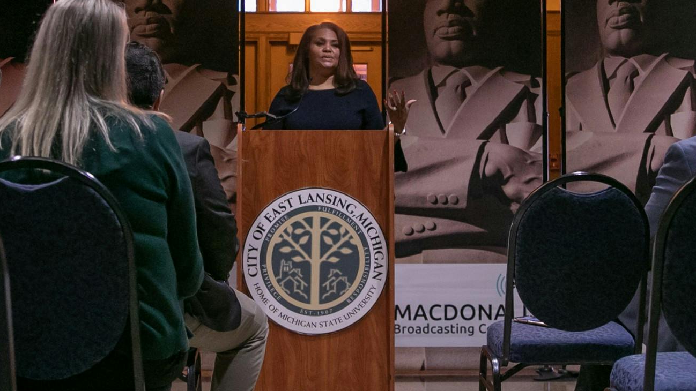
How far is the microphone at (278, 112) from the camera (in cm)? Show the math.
Edge pixels: (251, 129), (295, 129)
True size across the view ≈ 18.5 cm
Apparent size = 295 - 251 = 44 px
Focal length ≈ 920 px
Depth = focal length · true size / apparent size = 920 · 18.5 / 44 = 386.8 cm
